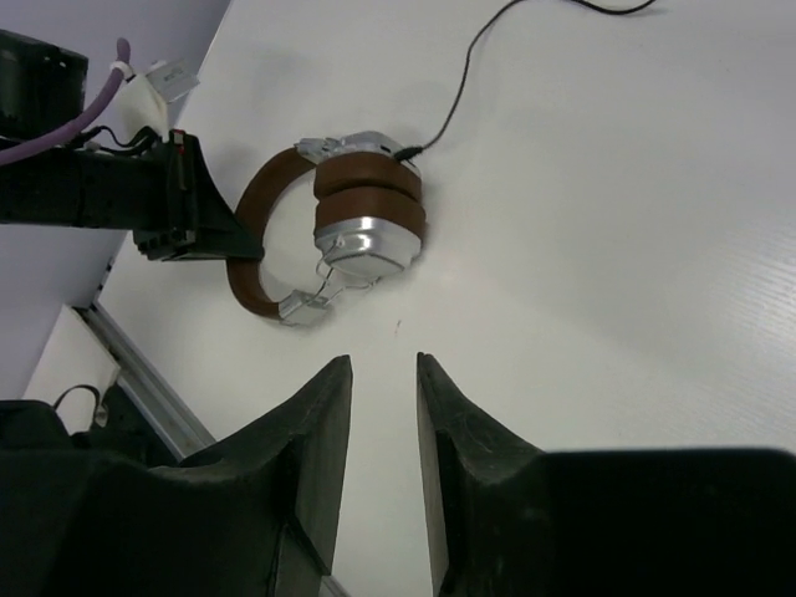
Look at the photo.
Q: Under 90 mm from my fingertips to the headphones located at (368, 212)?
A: No
